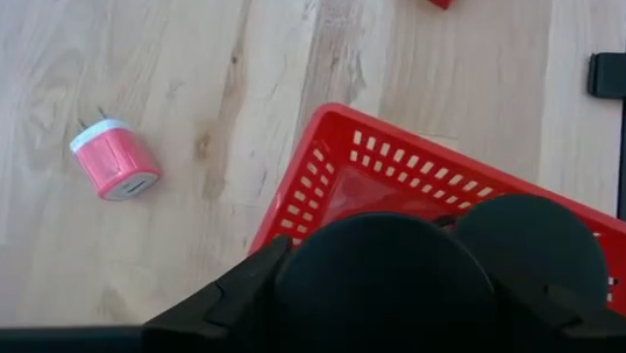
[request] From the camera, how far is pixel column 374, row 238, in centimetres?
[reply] About 7.1 centimetres.
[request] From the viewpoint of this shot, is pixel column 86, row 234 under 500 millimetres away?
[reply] Yep.
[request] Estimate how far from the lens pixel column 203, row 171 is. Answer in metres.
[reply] About 0.217 metres.
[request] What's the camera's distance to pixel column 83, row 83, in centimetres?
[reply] About 23.3 centimetres.
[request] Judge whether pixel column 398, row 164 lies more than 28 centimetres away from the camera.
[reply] Nope.
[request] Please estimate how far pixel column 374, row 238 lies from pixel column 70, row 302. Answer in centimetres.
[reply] About 21.4 centimetres.
